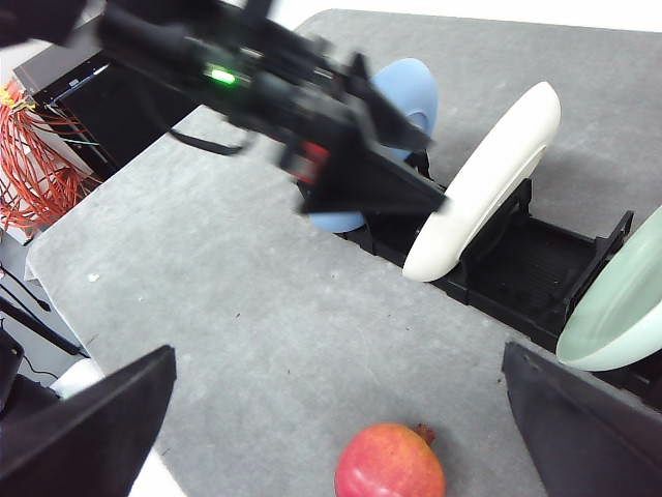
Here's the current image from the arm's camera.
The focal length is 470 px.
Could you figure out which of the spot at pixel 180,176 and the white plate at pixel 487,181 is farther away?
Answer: the spot at pixel 180,176
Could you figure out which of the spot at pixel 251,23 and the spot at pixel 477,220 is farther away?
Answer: the spot at pixel 477,220
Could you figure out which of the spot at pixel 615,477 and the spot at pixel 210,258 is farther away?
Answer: the spot at pixel 210,258
